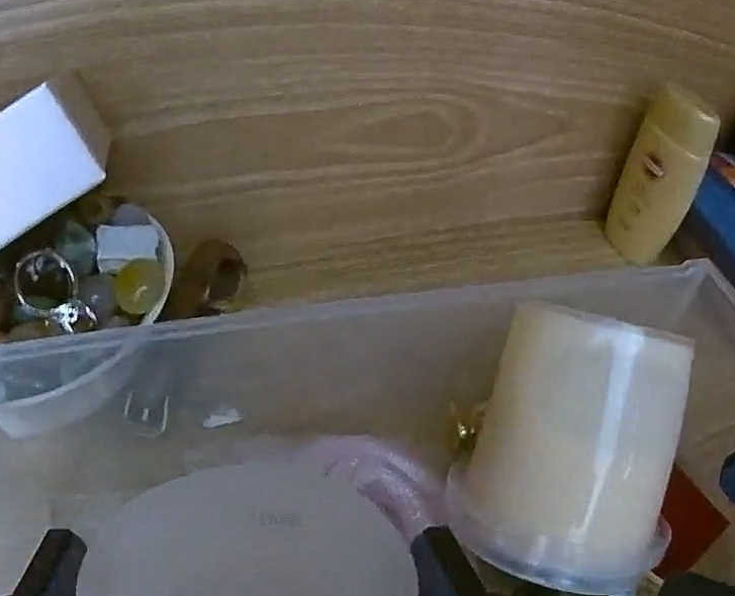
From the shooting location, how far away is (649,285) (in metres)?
0.21

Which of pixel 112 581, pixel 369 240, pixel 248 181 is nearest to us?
pixel 112 581

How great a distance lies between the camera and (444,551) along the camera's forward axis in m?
0.10

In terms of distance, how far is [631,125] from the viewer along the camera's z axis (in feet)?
1.10

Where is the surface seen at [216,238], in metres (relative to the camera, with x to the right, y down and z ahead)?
(-0.068, -0.028, 0.276)

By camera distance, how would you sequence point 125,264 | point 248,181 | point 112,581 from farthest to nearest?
point 248,181, point 125,264, point 112,581

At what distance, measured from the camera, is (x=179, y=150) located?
24.2 cm

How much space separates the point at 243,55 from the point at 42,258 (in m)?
0.11

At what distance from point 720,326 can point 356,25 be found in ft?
0.60

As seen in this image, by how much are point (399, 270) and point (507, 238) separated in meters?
0.07

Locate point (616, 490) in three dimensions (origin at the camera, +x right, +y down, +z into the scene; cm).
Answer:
(6.4, 4.5, 14.2)

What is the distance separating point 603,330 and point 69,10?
19.8cm

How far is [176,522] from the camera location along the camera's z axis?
0.11 metres

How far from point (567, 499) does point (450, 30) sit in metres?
0.20

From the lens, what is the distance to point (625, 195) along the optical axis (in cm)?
33.6

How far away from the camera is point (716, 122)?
27.8cm

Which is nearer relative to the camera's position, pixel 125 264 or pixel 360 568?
pixel 360 568

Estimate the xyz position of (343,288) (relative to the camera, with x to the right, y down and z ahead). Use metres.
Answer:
(-0.011, -0.005, 0.291)

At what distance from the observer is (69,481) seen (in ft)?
0.61

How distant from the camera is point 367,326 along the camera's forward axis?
0.565ft

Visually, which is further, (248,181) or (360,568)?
(248,181)

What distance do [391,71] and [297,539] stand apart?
0.684 feet

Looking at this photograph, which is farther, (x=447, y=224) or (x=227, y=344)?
(x=447, y=224)
